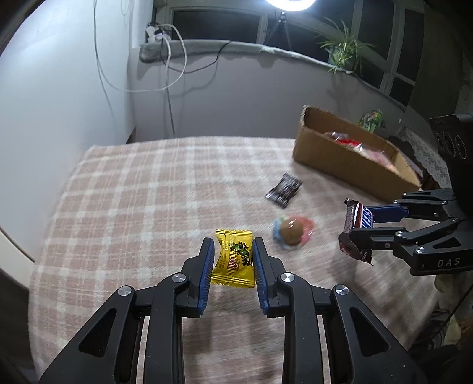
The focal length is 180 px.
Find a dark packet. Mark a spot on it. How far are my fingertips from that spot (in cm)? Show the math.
Where the fingertips would meet: pixel (232, 244), depth ≈ 13.1 cm
Dark packet: pixel (286, 188), depth ≈ 22.2 cm
Forward = object depth - fingertip depth = 22.2 - 13.1 = 9.1 cm
Right of the fingertips ≈ 6.7 cm
Down from the fingertips ≈ -4.5 cm
Distance = sqrt(forward^2 + right^2 + down^2) = sqrt(9.1^2 + 6.7^2 + (-4.5)^2) = 12.2 cm
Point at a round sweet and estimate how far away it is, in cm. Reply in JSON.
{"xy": [291, 229], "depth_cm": 17.1}
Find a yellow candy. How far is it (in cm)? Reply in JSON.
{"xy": [233, 268], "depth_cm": 10.3}
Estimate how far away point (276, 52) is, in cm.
49.6
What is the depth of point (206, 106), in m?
0.62
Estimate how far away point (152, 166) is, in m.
0.24
